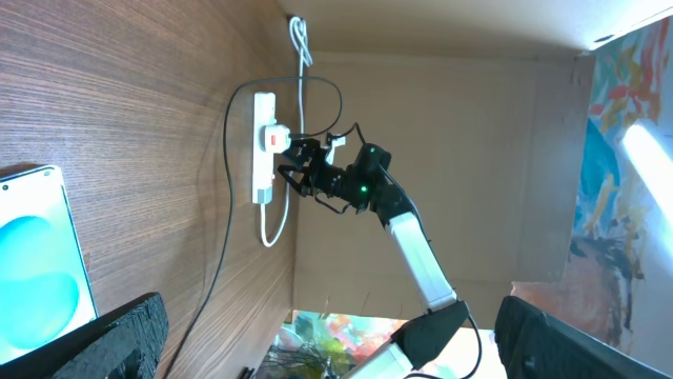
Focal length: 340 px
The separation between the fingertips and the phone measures twenty-four centimetres.
